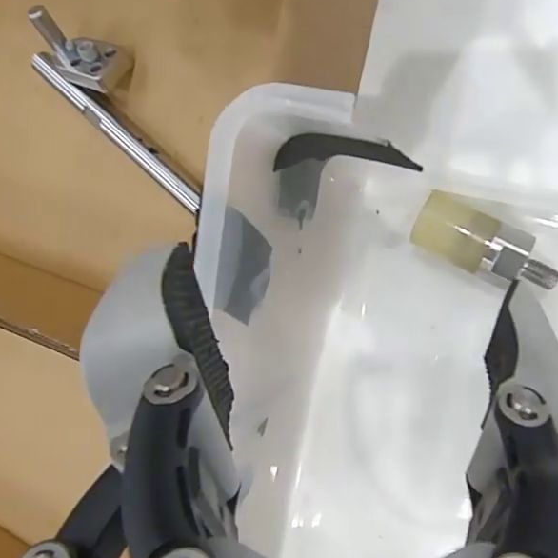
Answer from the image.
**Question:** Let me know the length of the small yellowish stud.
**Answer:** 0.062 metres

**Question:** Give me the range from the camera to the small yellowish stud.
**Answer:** 0.180 metres

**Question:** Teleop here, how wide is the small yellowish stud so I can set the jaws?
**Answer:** 0.023 metres

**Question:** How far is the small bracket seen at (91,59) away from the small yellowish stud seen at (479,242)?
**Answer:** 0.223 metres

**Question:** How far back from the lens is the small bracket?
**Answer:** 0.238 metres

